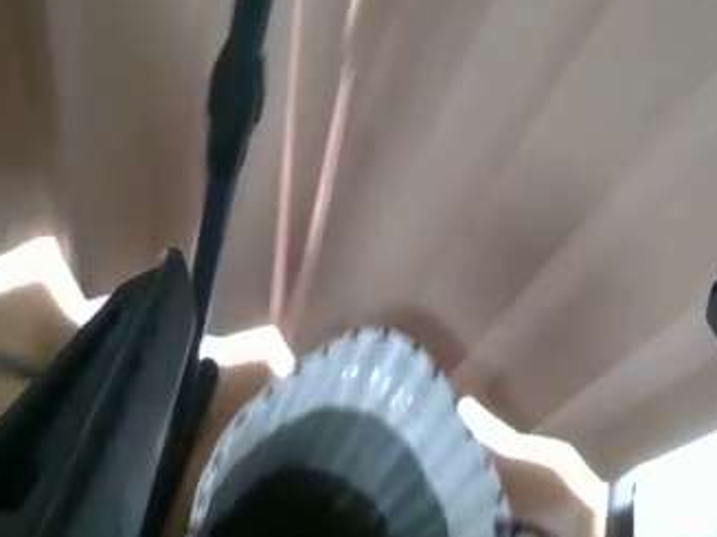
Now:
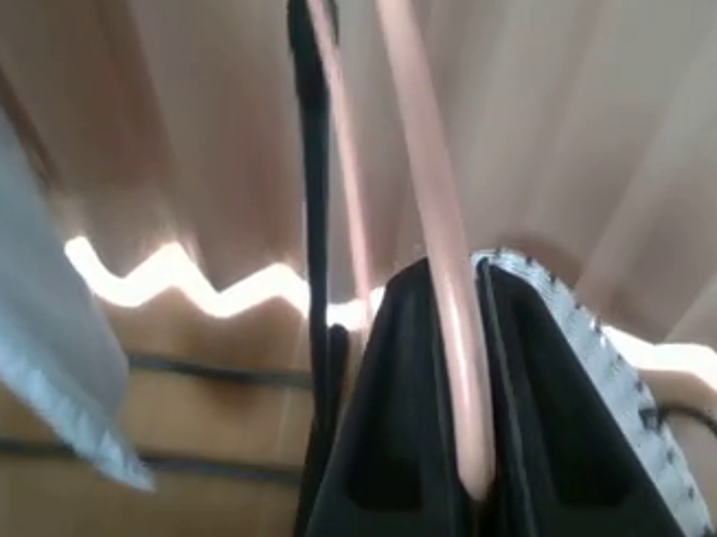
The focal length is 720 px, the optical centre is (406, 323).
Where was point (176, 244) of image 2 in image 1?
[50, 238]
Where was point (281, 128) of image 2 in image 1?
[188, 153]
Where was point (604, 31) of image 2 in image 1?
[531, 144]
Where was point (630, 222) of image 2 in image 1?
[521, 320]
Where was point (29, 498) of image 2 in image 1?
out of view
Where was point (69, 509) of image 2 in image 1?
out of view
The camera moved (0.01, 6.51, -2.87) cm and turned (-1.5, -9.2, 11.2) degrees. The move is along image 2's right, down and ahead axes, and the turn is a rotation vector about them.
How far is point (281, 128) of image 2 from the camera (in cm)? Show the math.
Match in image 1: (188, 153)
Lens distortion: small
Corrected for the turn = (188, 153) rotated by (1.5, 9.2, -11.2) degrees = (278, 173)
Disparity in y = 173 − 128 = 45 px
Pixels from centre = 173 − 323 = -150 px
Depth = (focal length × move down − pixels from centre × move ahead) / disparity = (720 × 6.51 − (-150) × (-2.87)) / 45 = (4687.2 − 430.5) / 45 = 4256.7 / 45 = 94.6 cm
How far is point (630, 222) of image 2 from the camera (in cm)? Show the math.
Match in image 1: (521, 320)
Lens distortion: small
Corrected for the turn = (521, 320) rotated by (1.5, 9.2, -11.2) degrees = (638, 266)
Disparity in y = 266 − 222 = 44 px
Pixels from centre = 266 − 323 = -57 px
Depth = (focal length × move down − pixels from centre × move ahead) / disparity = (720 × 6.51 − (-57) × (-2.87)) / 44 = (4687.2 − 163.59) / 44 = 4523.61 / 44 = 102.8 cm
